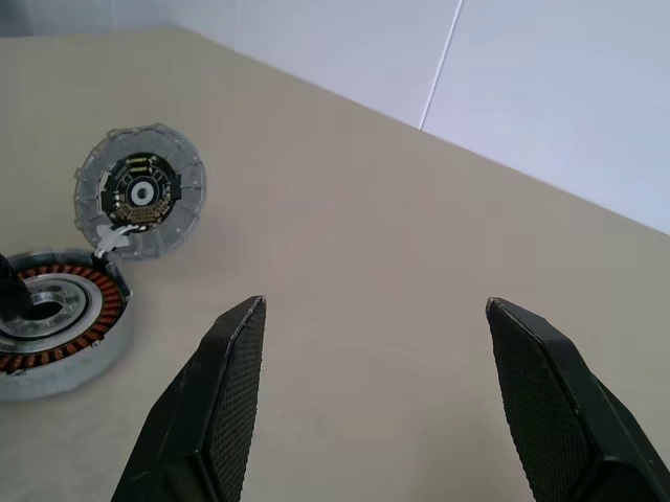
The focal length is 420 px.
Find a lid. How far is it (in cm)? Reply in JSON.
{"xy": [140, 180], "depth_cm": 25.6}
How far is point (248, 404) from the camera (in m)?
0.085
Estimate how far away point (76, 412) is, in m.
0.200
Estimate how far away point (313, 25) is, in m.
0.623
